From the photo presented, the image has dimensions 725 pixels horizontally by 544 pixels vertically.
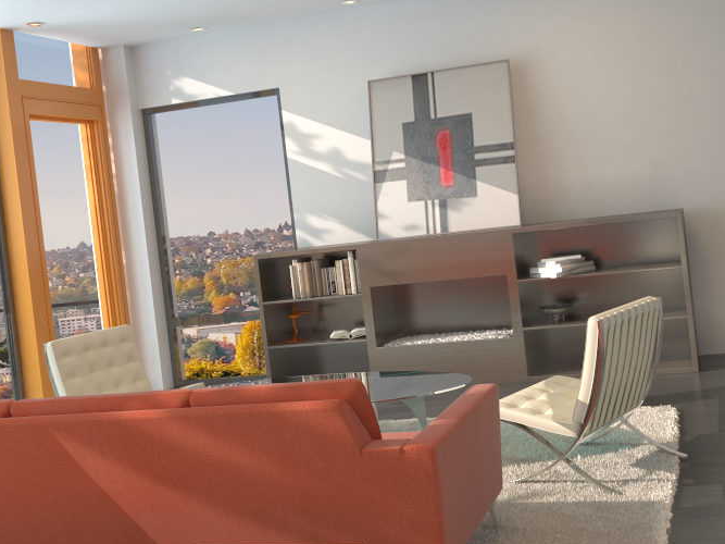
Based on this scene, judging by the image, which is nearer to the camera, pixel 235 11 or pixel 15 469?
pixel 15 469

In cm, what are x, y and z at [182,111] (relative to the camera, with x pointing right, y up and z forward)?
(-164, 147, 886)

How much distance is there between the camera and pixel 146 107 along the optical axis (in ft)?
29.2

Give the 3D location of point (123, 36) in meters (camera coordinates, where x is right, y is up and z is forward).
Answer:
(-2.06, 2.03, 8.39)

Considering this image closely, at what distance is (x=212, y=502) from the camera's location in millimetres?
3473

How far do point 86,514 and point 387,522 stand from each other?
116 centimetres

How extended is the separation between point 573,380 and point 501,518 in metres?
1.17

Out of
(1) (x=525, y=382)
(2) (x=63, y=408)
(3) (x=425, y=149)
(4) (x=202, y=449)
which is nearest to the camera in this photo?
(4) (x=202, y=449)

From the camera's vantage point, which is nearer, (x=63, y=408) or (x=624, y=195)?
(x=63, y=408)

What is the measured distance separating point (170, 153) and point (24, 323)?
81.5 inches

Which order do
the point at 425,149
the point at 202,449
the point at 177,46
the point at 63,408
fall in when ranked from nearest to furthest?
the point at 202,449
the point at 63,408
the point at 425,149
the point at 177,46

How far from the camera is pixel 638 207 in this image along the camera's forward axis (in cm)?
748

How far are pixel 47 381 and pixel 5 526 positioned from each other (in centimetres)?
421

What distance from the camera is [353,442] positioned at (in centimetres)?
322

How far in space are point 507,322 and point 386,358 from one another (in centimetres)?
101

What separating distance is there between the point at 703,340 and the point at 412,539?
4.85m

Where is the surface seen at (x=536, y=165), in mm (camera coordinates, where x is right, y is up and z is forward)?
(1412, 860, 7723)

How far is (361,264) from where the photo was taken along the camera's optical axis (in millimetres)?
7598

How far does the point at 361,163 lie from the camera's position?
8237 millimetres

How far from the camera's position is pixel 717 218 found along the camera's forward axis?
7.28 m

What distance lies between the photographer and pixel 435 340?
7.46 m

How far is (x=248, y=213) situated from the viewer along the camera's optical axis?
8.73m
